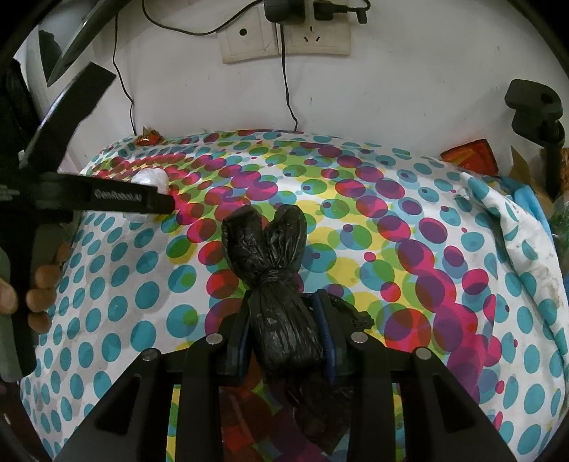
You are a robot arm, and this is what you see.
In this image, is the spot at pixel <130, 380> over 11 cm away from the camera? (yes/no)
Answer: No
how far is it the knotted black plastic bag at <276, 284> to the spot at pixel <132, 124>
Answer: 50.9 cm
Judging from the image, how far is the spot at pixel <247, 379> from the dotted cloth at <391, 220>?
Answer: 15.4 cm
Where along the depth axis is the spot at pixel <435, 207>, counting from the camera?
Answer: 16.6 cm
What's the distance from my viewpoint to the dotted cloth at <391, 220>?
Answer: 16.2 cm
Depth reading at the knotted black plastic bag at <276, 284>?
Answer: 10.7 cm
